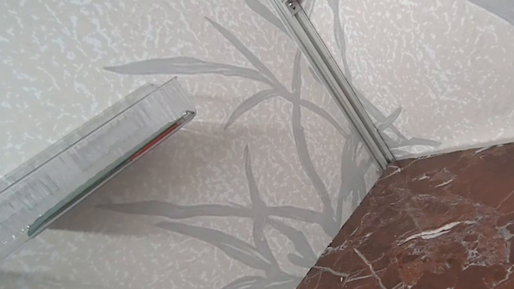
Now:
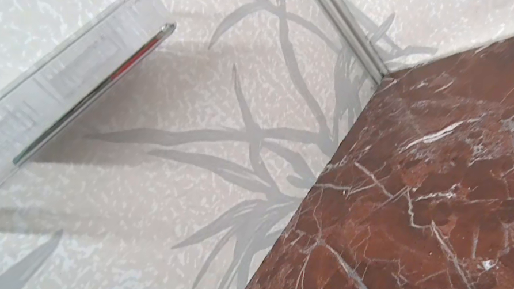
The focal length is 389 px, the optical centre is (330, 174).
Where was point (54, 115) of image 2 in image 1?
[73, 191]
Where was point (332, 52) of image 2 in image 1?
[341, 136]
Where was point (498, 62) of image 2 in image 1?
[496, 166]
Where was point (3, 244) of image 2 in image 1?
out of view
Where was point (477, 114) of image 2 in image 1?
[474, 217]
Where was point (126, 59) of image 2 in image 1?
[147, 140]
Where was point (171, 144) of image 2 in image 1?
[179, 217]
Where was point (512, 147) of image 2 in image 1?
[505, 257]
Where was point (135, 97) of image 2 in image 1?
[150, 171]
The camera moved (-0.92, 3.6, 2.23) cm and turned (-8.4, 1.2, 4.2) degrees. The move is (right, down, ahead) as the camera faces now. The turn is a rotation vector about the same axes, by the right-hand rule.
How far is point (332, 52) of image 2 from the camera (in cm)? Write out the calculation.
Match in image 1: (341, 136)
Lens distortion: small, but non-square pixels can throw off triangulation
Depth by eye ≈ 78.9 cm
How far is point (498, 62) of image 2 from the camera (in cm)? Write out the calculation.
Match in image 1: (496, 166)
Lens distortion: small, but non-square pixels can throw off triangulation
Depth by eye ≈ 56.0 cm
